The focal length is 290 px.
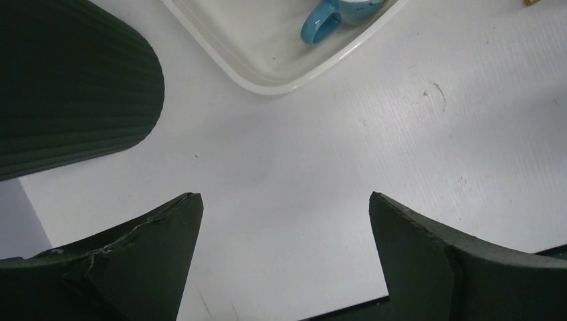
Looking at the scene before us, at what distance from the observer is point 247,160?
39.4 cm

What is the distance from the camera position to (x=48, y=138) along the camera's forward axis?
0.231 m

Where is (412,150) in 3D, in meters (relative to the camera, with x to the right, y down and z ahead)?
(0.155, -0.016, 0.360)

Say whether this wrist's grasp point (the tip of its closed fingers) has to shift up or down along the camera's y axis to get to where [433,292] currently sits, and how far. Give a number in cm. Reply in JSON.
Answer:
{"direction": "down", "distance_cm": 1.9}

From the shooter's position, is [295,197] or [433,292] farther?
[295,197]

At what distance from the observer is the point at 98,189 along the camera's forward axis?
437mm

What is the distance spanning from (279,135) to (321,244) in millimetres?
158

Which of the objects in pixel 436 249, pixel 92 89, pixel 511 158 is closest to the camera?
pixel 436 249

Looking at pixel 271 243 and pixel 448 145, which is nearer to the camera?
pixel 448 145

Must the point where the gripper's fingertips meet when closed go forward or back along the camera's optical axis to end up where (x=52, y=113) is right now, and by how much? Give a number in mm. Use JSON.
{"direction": "forward", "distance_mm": 79}

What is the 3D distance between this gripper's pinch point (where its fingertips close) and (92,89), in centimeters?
23.4

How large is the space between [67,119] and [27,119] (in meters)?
0.035

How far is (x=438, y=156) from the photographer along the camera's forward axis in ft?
1.168

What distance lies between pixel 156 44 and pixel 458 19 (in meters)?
0.379

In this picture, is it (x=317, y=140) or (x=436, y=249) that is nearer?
(x=436, y=249)

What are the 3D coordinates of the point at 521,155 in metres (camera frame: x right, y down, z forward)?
(0.279, -0.009, 0.342)

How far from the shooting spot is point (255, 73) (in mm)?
358

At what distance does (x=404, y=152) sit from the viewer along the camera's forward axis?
362 mm

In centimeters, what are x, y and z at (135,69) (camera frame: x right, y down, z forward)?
(-17.8, -11.0, 33.6)

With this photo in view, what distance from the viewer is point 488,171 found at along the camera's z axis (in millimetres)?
350

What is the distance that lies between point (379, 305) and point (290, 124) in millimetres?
275

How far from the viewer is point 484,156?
0.348 metres

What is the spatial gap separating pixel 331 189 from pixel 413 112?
5.48 inches

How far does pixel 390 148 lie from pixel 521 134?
5.92 inches

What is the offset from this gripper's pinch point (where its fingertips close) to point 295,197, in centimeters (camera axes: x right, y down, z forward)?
(1.2, 2.8, 24.2)

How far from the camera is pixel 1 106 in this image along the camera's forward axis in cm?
19.0

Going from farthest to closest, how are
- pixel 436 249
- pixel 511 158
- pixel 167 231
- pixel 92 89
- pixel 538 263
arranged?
pixel 511 158 > pixel 92 89 > pixel 167 231 > pixel 436 249 > pixel 538 263
